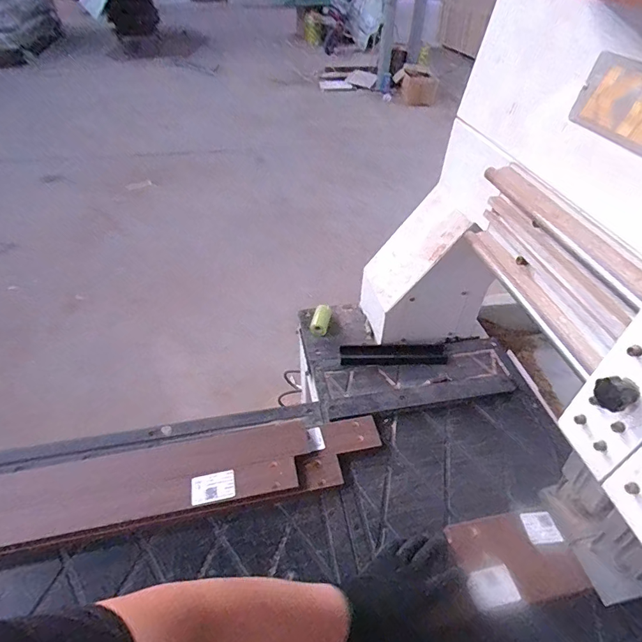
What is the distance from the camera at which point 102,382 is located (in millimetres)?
1775

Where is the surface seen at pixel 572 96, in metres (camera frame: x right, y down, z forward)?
(0.283, -0.253, 0.465)

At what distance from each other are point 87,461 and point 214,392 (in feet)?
4.034

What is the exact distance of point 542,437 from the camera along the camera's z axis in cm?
69.0

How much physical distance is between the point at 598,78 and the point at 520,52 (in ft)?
0.470

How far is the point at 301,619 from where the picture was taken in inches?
14.25

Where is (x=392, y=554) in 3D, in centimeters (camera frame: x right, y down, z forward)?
(8.7, 28.4, 50.3)

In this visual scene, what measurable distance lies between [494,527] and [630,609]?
16.9 cm

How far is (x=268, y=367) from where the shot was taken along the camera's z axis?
6.115 ft

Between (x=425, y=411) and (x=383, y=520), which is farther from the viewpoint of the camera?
(x=425, y=411)

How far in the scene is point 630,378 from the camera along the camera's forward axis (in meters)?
0.358

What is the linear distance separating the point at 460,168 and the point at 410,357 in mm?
355

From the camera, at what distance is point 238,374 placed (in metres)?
1.857

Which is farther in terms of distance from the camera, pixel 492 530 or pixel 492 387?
pixel 492 387

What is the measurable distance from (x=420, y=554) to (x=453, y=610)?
0.079m

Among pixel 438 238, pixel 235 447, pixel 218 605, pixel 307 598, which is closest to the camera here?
pixel 218 605

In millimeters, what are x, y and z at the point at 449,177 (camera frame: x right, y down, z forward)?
(223, -249, 717)

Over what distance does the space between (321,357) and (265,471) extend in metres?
0.264

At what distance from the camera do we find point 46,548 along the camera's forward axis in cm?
54.0

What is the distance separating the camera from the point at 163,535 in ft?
1.880

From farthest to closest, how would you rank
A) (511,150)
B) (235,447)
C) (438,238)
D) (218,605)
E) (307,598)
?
(438,238) → (235,447) → (511,150) → (307,598) → (218,605)

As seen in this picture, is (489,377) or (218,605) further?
(489,377)

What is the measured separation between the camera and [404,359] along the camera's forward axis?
81.3 centimetres
